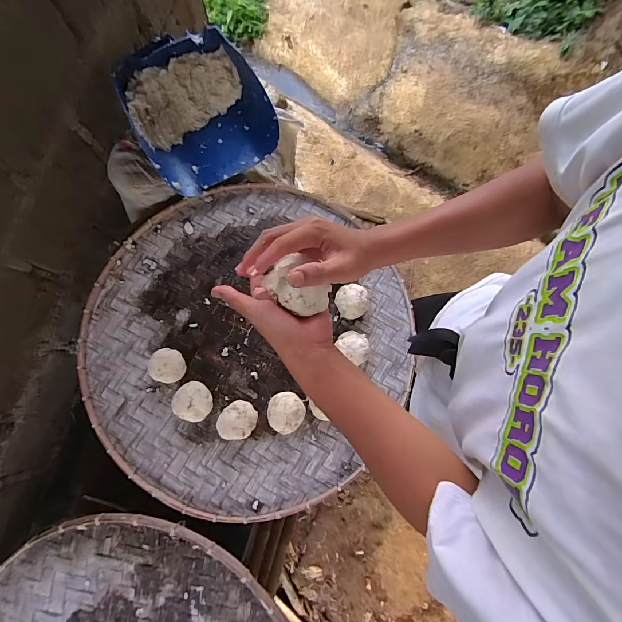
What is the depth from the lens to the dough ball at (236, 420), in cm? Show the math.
Opposite edges: (216, 420), (257, 420)
Actual span across the line of sight ≈ 8.4 cm
Apparent span = 257 - 216 = 41 px
Focal length ≈ 340 px
Depth = focal length · actual span / apparent span = 340 · 8.4 / 41 = 69.7 cm
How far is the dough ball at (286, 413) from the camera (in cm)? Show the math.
Opposite edges: (286, 391), (286, 435)
Actual span across the line of sight ≈ 8.9 cm
Apparent span = 435 - 391 = 44 px
Depth = focal length · actual span / apparent span = 340 · 8.9 / 44 = 68.8 cm
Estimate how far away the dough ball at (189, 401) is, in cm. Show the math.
Opposite edges: (171, 401), (213, 401)
Actual span across the line of sight ≈ 8.8 cm
Apparent span = 213 - 171 = 42 px
Depth = focal length · actual span / apparent span = 340 · 8.8 / 42 = 71.2 cm
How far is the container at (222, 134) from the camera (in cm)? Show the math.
Opposite edges: (162, 37), (236, 175)
Actual span across the line of sight ≈ 37.7 cm
Apparent span = √((236 - 162)² + (175 - 37)²) = 157 px
Depth = focal length · actual span / apparent span = 340 · 37.7 / 157 = 81.6 cm
